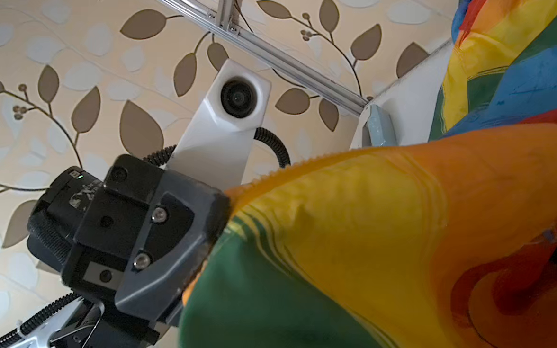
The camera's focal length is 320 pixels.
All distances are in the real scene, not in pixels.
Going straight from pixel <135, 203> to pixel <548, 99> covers 34 cm.
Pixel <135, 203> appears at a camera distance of 16 cm.
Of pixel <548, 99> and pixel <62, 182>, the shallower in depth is pixel <62, 182>.
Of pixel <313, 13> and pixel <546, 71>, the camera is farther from pixel <313, 13>.
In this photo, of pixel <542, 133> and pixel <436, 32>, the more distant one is pixel <436, 32>.
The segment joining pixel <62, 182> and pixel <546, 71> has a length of 40 cm.
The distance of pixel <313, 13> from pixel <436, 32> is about 24 cm.
